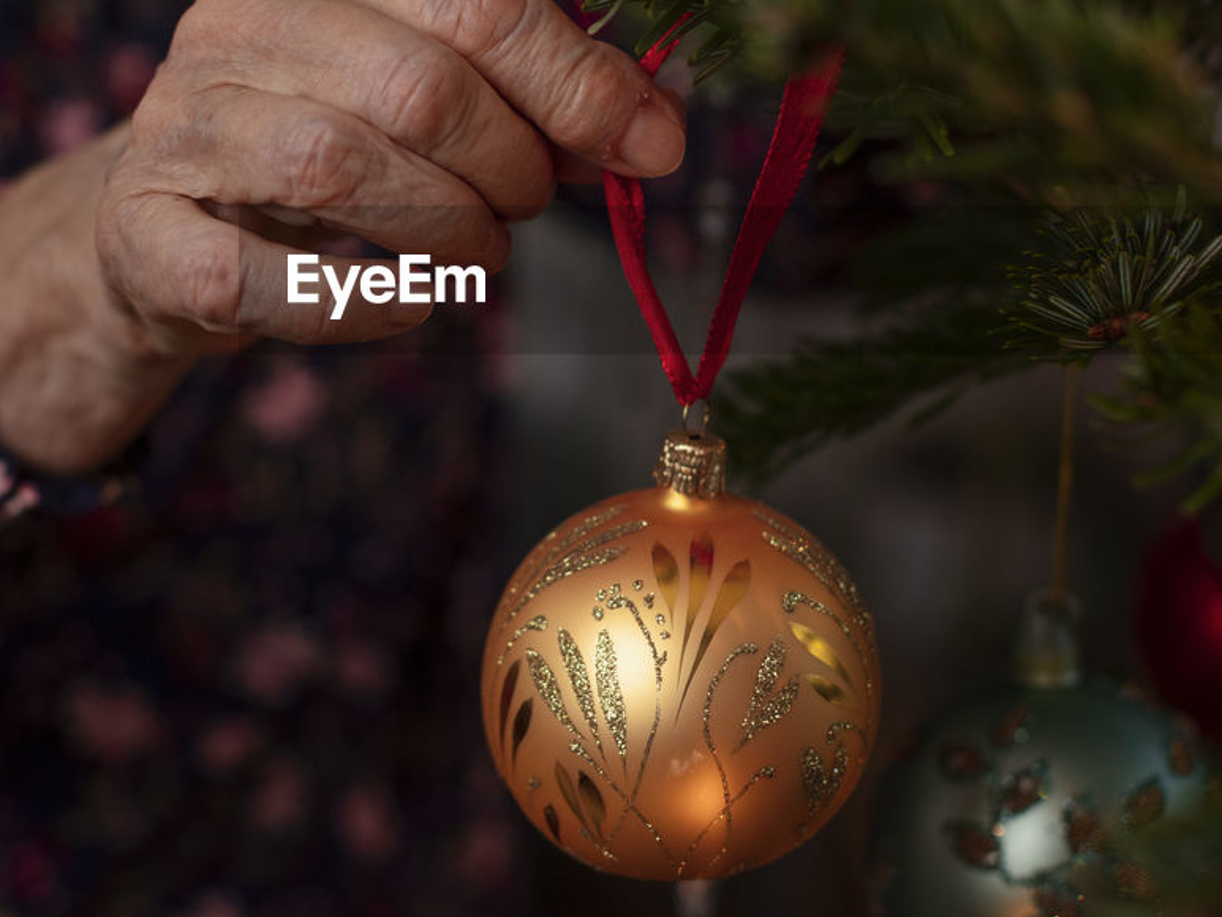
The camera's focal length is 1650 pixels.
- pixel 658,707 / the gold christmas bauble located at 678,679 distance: 0.006 metres
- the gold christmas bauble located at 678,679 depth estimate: 0.266 metres
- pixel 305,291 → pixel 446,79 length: 0.045 metres
